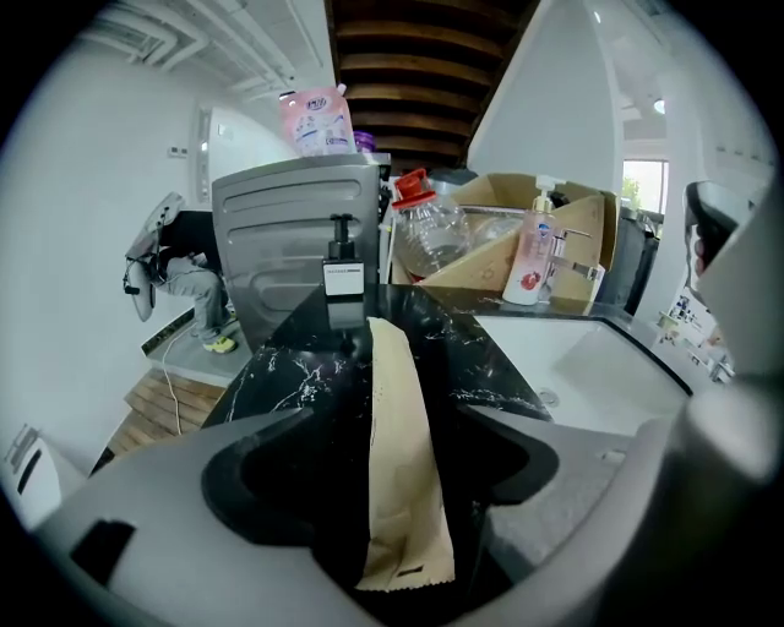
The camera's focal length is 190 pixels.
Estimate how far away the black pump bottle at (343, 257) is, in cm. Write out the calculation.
Physical size ≈ 13.8 cm
Endpoints: (343, 213), (343, 295)
Size in the image = 295 - 213 = 82 px
Depth = focal length * physical size / size in the image = 190 * 13.8 / 82 = 32.0 cm
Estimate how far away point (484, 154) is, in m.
1.462
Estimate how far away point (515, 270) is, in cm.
34.1
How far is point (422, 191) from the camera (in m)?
0.452
